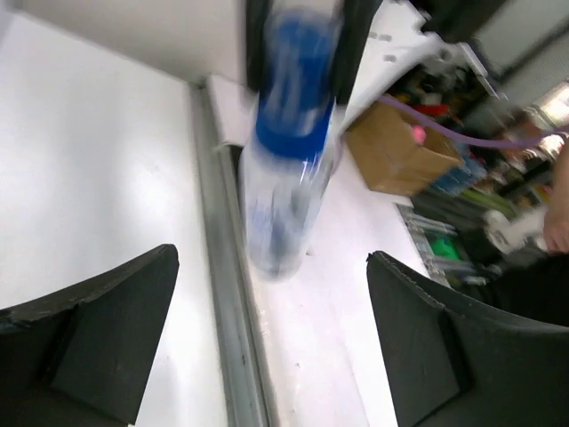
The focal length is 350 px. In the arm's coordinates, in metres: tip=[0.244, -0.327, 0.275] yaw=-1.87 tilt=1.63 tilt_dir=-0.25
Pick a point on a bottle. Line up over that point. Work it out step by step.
Bottle: at (289, 151)
Where the gripper would land: (112, 401)
Offset right in the image ≈ -0.025 m (measured parallel to the ground, though from here the point appears right of the landing spot)
Offset up in the image ≈ -0.001 m
Image right, in the arm's axes = (cos(yaw), sin(yaw)) = (cos(-1.87), sin(-1.87)) = (-0.295, -0.956)
Image up, in the arm's axes = (-sin(yaw), cos(yaw)) = (0.956, -0.295)
Move = offset right · image right + offset up · image up = -0.025 · (-0.295, -0.956) + (-0.001) · (0.956, -0.295) = (0.006, 0.024) m
Target = tip + move = (0.244, -0.327) + (0.006, 0.024) = (0.250, -0.303) m
Distance to move = √(0.006² + 0.024²) = 0.025 m
Lined up already (within 0.02 m)? 0.025 ≥ 0.02, so no
